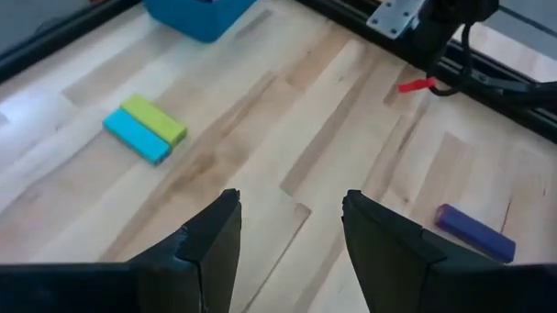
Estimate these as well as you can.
Between the cyan-blue block at (121, 124) and the dark purple rectangular block at (453, 221), which would max() with key set to pixel x return, the cyan-blue block at (121, 124) or the dark purple rectangular block at (453, 221)?
the dark purple rectangular block
Would tapping the cyan-blue block at (121, 124) from the right move it closer to the middle of the image?
no
When the gripper slides sideways to push the dark purple rectangular block at (453, 221), which side of the gripper leads, right or left, from the camera's view?
right
